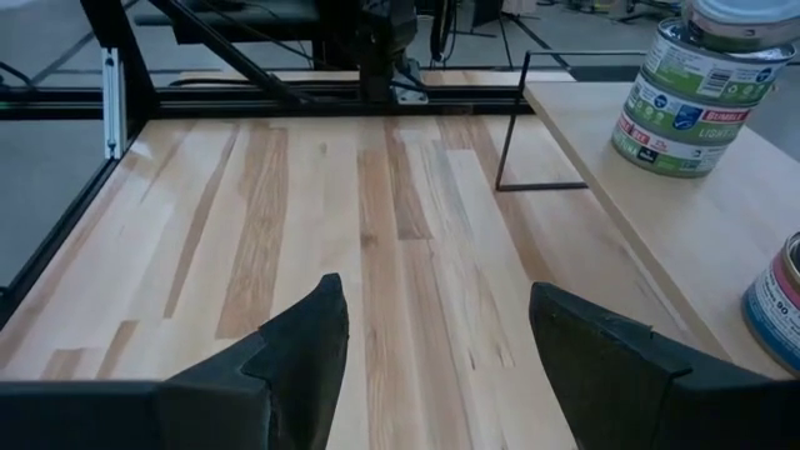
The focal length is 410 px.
Input: How long is a straight line from the fingertips to the green-labelled tuna tin at (729, 79)?
Output: 28.5 centimeters
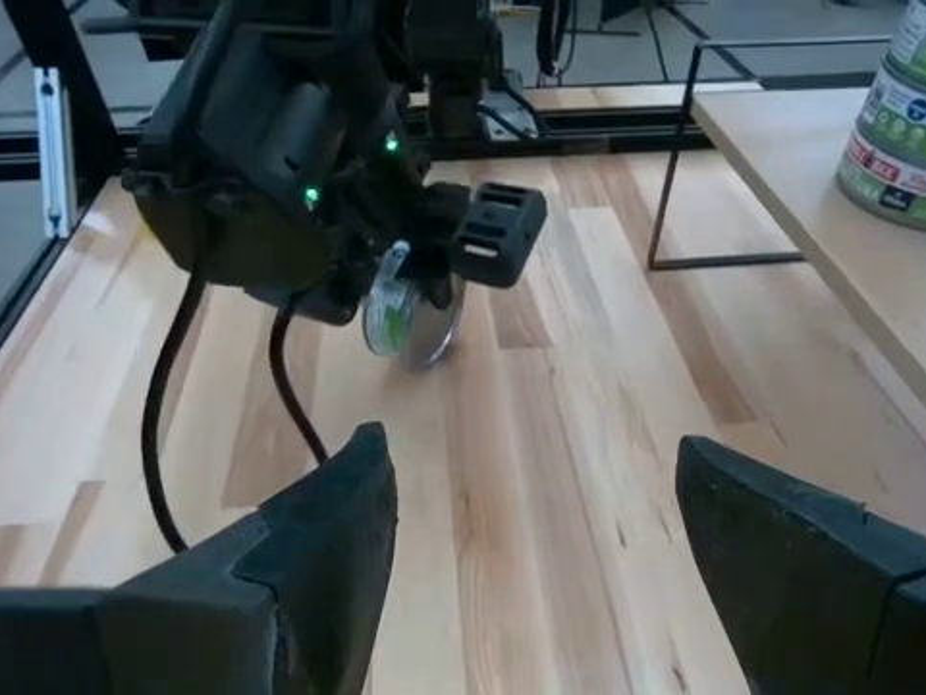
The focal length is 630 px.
Input: How long is a straight line from the fingertips to the green-labelled tuna tin at (921, 199)?
Output: 29.6 centimeters
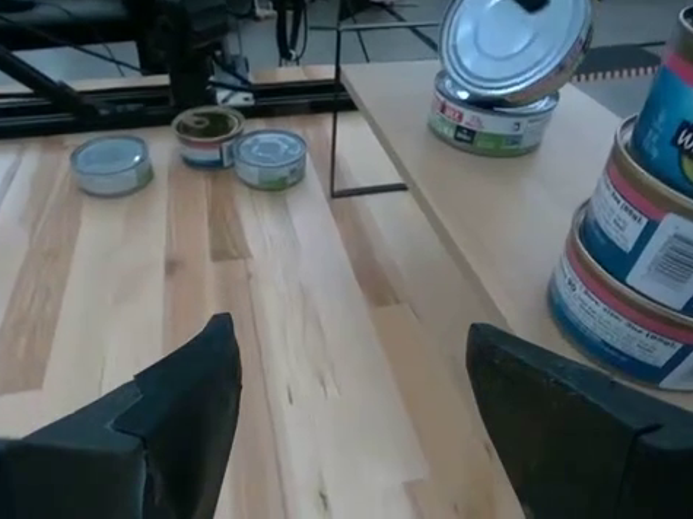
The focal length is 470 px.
Input: How long is a straight line from the fingertips to the blue-labelled tin at (692, 255)?
Output: 12.0 centimeters
